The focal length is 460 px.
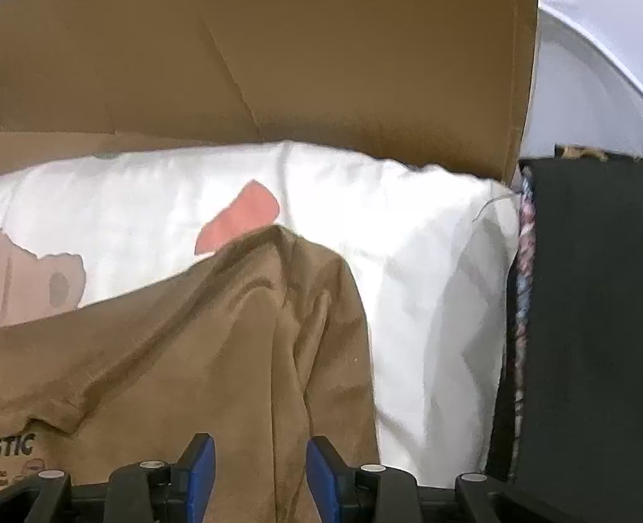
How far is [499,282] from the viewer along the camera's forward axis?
264 mm

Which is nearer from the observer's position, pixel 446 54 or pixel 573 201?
pixel 573 201

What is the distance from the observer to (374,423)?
0.23 meters

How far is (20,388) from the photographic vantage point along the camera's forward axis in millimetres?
260

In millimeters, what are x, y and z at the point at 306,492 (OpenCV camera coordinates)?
(-5, 117, 213)

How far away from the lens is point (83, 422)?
255mm

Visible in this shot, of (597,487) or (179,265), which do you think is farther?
(179,265)

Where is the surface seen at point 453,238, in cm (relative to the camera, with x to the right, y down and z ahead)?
(8.6, -1.7, 28.9)

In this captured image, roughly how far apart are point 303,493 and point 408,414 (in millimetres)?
69

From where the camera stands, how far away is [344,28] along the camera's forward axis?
0.29 meters

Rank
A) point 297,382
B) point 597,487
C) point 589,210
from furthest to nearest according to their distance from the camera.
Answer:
point 297,382 → point 589,210 → point 597,487

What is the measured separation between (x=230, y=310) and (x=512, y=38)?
257 mm

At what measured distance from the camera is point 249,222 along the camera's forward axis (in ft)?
1.12

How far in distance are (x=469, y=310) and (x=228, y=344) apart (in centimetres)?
14.5

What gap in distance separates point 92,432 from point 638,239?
31.9cm

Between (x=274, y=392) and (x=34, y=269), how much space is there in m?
0.27

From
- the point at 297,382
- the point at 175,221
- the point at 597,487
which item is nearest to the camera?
the point at 597,487

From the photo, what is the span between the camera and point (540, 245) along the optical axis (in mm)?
178

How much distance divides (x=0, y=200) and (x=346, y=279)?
0.42 m

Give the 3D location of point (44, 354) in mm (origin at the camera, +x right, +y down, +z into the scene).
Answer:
(-196, 61, 278)

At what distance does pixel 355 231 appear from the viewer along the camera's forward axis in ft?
1.02

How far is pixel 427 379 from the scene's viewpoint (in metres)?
0.24
